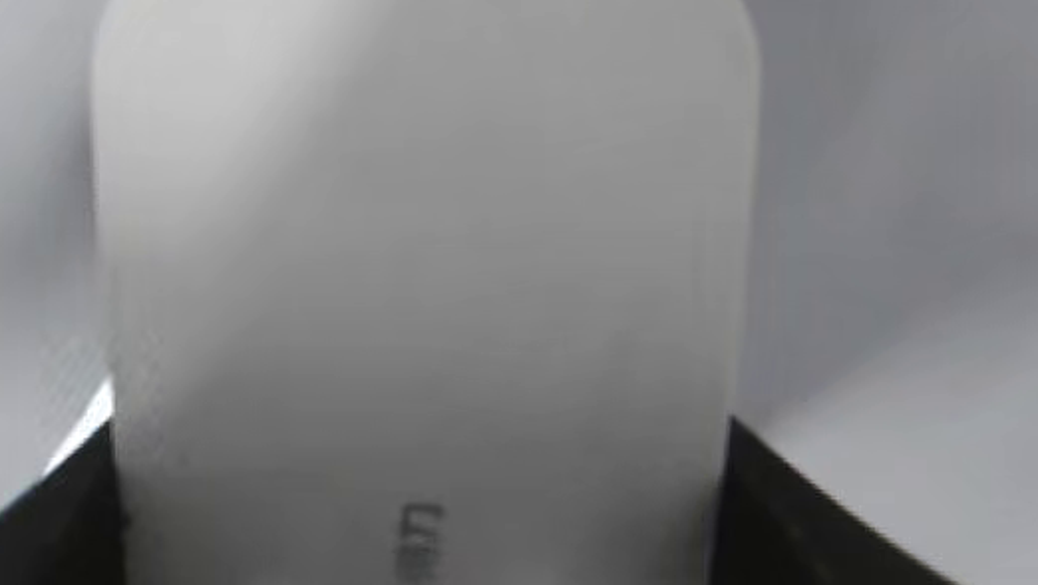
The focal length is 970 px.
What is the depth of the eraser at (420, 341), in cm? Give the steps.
Actual size ≈ 5.9 cm
Edge pixels: (112, 341), (738, 341)
Size in pixels = 738 - 112 = 626 px
Distance from the camera = focal length · actual size / size in pixels = 970 · 5.9 / 626 = 9.1 cm
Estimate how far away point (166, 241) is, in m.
0.088
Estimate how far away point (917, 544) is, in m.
0.160
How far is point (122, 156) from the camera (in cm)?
8.7
